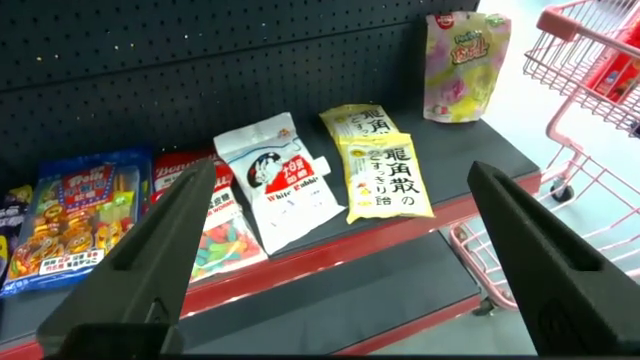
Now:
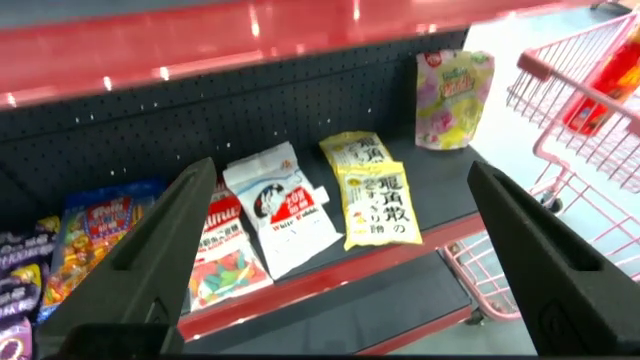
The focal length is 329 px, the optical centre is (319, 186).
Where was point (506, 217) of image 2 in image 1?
on the gripper
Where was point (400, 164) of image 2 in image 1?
[407, 135]
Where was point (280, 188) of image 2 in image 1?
[277, 157]
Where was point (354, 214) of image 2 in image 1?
[358, 185]
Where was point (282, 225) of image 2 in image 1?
[278, 195]
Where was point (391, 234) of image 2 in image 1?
[399, 206]
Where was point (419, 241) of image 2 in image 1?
[430, 214]
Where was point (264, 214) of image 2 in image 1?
[258, 183]
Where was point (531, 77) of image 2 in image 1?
[552, 39]
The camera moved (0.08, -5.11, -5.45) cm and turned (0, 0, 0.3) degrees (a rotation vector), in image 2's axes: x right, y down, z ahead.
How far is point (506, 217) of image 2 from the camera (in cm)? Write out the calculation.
Same point in image 1: it moves with the camera, so can't triangulate
Depth by eye ≈ 10.3 cm
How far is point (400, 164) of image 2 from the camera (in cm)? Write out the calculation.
Same point in image 1: (407, 135)
Lens distortion: small
Corrected for the turn = (407, 135) rotated by (0, 0, -0.3) degrees = (407, 135)
Disparity in y = 135 − 164 = -29 px
Pixels from centre = 135 − 186 = -51 px
Depth = (focal length × move down − pixels from centre × move ahead) ÷ disparity = (329 × (-5.11) − (-51) × (-5.45)) ÷ (-29) = (-1681.19 − 277.95) ÷ (-29) = -1959.14 ÷ (-29) = 67.6 cm
